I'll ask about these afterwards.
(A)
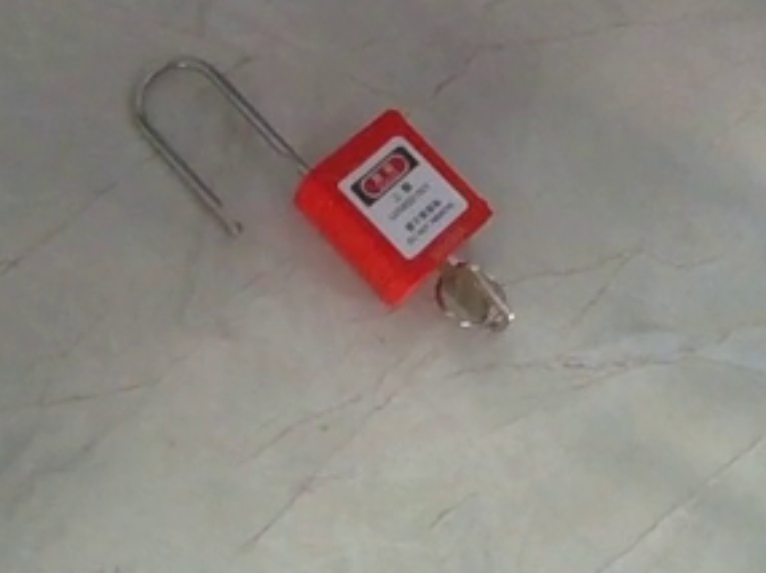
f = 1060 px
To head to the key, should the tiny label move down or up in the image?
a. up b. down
b. down
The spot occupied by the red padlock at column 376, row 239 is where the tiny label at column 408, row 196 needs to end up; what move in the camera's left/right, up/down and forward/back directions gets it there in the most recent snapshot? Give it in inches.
0.4 inches left, 0.5 inches down, 0.3 inches back
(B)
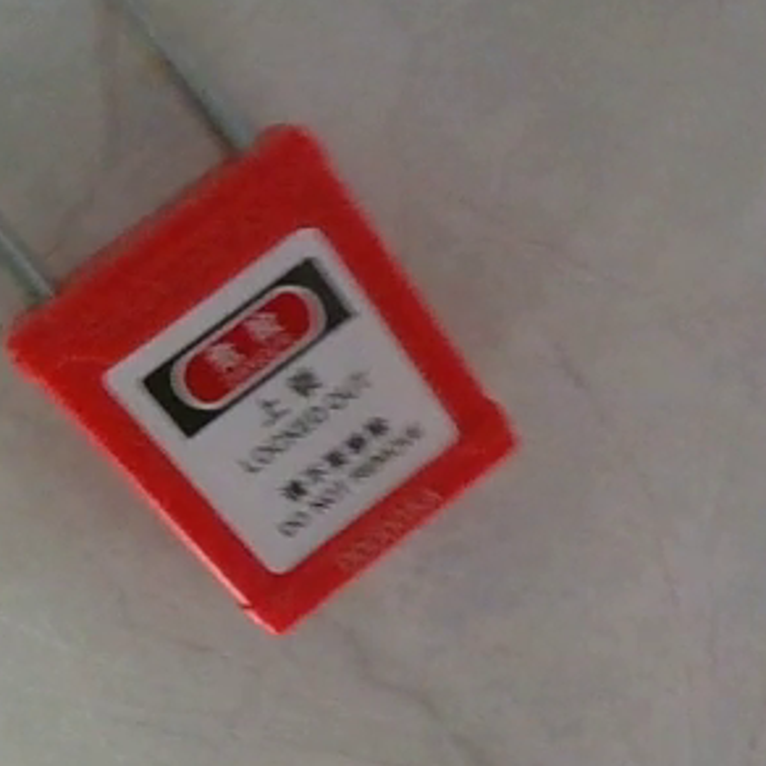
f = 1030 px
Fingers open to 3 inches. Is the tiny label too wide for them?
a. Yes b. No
b. No
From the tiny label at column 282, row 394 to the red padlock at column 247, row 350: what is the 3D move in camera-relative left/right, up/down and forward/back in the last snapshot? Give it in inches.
0.1 inches left, 0.2 inches up, 0.1 inches back
